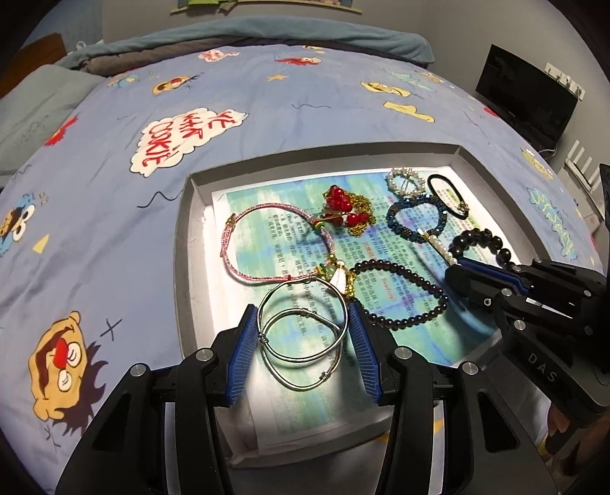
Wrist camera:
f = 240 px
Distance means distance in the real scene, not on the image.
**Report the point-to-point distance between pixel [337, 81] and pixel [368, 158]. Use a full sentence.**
The vector from pixel [337, 81] to pixel [368, 158] has a length of 13.1 inches.

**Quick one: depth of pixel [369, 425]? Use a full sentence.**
Pixel [369, 425] has a depth from the camera of 3.7 inches.

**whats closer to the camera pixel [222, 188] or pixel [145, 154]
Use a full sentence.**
In this photo, of pixel [222, 188] and pixel [145, 154], the one closer to the camera is pixel [222, 188].

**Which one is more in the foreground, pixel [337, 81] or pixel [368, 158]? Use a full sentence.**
Of pixel [337, 81] and pixel [368, 158], the shallower in depth is pixel [368, 158].

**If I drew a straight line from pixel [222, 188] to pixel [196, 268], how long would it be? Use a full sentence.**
The direct distance between pixel [222, 188] and pixel [196, 268] works out to 2.9 inches.

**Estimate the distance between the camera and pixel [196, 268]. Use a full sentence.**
Pixel [196, 268] has a depth from the camera of 5.5 inches.

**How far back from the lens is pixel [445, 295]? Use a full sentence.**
The camera is separated from pixel [445, 295] by 5.8 inches.

